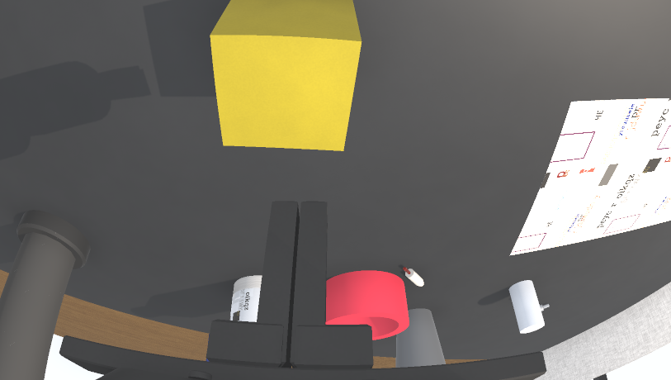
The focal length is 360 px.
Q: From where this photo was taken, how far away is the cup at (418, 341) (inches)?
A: approx. 17.1 inches
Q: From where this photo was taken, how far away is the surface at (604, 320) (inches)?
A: approx. 26.7 inches
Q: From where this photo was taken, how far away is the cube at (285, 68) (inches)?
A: approx. 5.3 inches
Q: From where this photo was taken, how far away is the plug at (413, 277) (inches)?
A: approx. 14.7 inches
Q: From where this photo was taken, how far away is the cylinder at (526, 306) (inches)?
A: approx. 16.0 inches
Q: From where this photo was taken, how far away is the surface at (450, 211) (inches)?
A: approx. 11.9 inches
